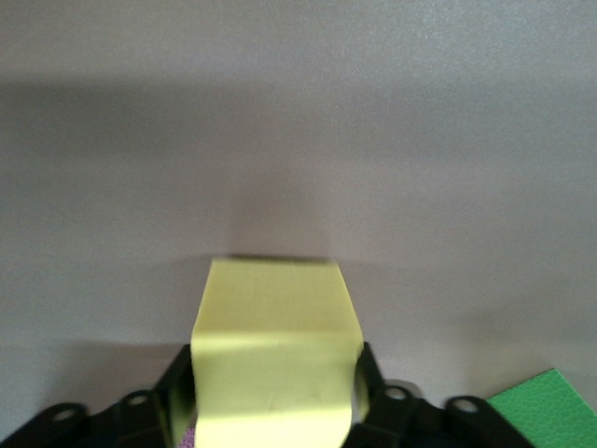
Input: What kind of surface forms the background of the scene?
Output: The background is a plain, smooth grey surface.
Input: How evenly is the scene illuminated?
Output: The lighting is uneven, with soft shadows and brighter areas across the scene.
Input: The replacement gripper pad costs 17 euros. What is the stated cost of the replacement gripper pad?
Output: 17 euros
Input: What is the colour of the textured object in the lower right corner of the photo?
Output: Green
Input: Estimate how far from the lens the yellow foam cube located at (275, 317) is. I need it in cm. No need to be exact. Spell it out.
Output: Fourteen centimetres.
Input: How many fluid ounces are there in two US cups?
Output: There are 16 US fluid ounces in two US cups.
